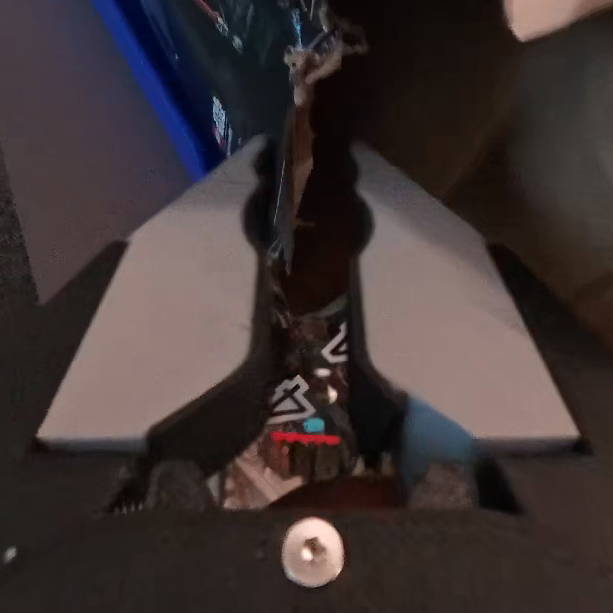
how far point (544, 349) from point (358, 70)
[centimeters] Just the number.
7.7
Can you tell how far point (544, 349) is from the camera, in centimeters? Just the number.
7.9
So how far away from us is point (205, 534) in this picture, in centimeters? Just the number.
5.7
How far does point (205, 534) sit from point (405, 153), in centimeters? Just the number.
11.6
Work out how far point (72, 220) is from the camera's viewpoint. [centimeters] Just the number.
30.0
